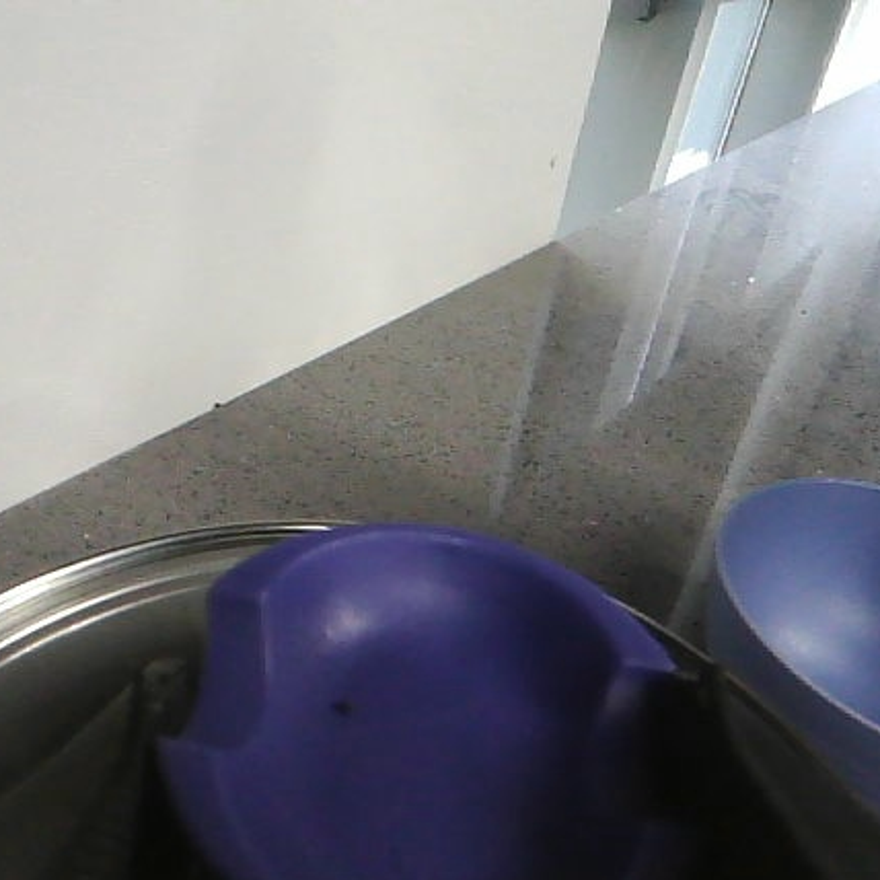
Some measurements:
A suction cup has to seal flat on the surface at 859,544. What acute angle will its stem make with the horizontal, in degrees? 20°
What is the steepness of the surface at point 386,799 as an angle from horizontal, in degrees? 1°
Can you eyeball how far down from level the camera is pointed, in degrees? 33°
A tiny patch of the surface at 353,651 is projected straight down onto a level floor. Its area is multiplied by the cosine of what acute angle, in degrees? 25°
